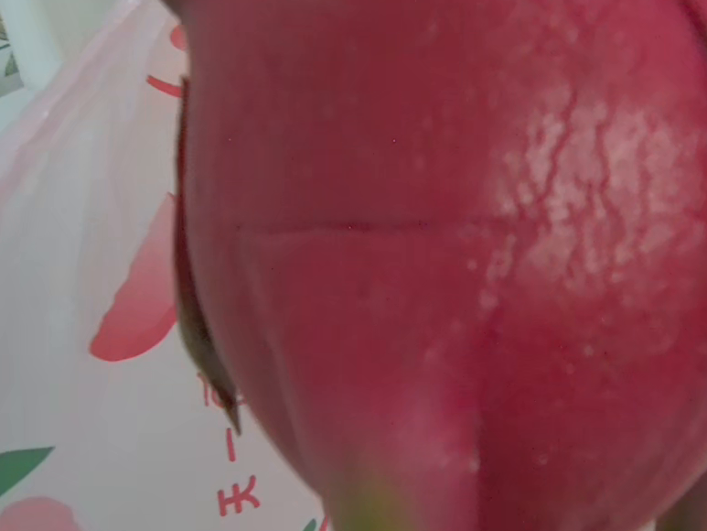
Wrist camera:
How far back from the lens is the magenta dragon fruit at column 483, row 185 (cm)? Digits only. 5.4
What's the depth to the spot at column 595, row 164 (cm)? Digits only. 5.3
Can you tell how far the spot at column 431, row 285 is from the camera (cm)? Digits only. 5.7
Has the spot at column 412, row 31 got more than 2 cm of space between it and the camera? Yes or no? yes
What's the range from the camera to the spot at column 241, row 48 (cm)? Digits only. 6.4
Could you estimate how far the spot at column 302, row 59 is from the camera (cm)? Digits only. 6.0
